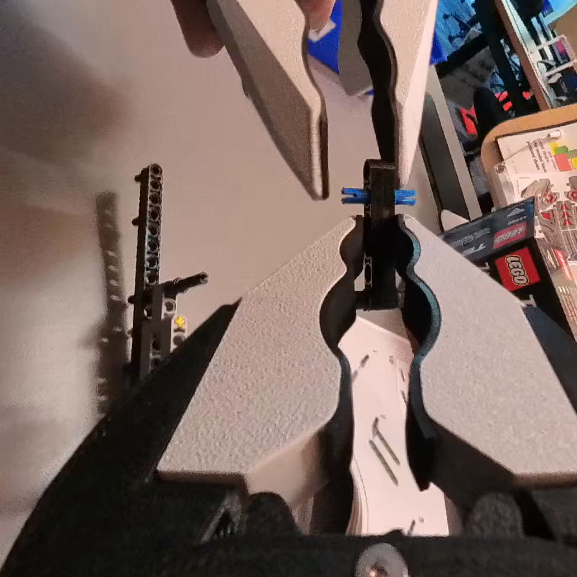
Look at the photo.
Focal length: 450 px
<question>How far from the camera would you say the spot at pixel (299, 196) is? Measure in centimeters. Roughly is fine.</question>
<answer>37 centimeters, roughly.</answer>
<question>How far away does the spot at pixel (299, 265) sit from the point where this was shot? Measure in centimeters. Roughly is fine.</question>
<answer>Close to 11 centimeters.</answer>
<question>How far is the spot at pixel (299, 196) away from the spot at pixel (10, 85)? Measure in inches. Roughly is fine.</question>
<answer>Estimated: 8 inches.</answer>
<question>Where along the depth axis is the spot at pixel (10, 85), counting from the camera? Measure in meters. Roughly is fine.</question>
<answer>It's about 0.24 meters away.</answer>
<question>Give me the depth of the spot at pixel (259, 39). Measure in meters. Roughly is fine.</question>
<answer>Its depth is about 0.12 meters.</answer>
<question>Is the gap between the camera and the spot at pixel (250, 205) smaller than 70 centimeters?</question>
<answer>Yes.</answer>
